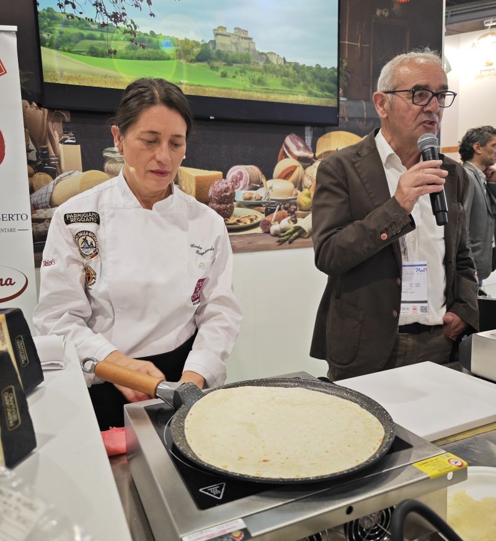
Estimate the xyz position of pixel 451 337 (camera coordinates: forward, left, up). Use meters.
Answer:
(1.84, -0.78, -0.26)

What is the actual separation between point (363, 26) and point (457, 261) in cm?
225

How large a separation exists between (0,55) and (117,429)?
1.98 metres

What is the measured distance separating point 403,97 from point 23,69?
1892 mm

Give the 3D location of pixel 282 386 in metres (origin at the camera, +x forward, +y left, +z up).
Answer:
(0.96, -0.07, -0.23)

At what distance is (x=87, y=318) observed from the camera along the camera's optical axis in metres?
1.55

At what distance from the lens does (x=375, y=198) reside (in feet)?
5.92

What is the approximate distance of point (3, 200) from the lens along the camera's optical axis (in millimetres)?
2262

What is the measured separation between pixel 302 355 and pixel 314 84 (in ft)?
6.30

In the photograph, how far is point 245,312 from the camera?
3.25 metres

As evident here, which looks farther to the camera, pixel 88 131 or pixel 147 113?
pixel 88 131

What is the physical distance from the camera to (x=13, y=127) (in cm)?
225

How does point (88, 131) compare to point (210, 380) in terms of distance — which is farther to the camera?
point (88, 131)

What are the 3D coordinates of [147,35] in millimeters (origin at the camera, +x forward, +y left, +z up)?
(2752, 577, 1347)

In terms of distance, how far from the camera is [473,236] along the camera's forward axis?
422 cm

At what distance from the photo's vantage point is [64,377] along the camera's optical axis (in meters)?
0.83

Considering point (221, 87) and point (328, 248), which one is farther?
point (221, 87)

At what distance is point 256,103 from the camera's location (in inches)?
123

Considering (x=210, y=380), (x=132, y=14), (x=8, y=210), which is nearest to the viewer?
(x=210, y=380)

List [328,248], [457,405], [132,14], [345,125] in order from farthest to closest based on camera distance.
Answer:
[345,125] → [132,14] → [328,248] → [457,405]

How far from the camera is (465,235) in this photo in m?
2.04

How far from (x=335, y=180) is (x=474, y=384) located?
893mm

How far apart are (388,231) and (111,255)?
36.3 inches
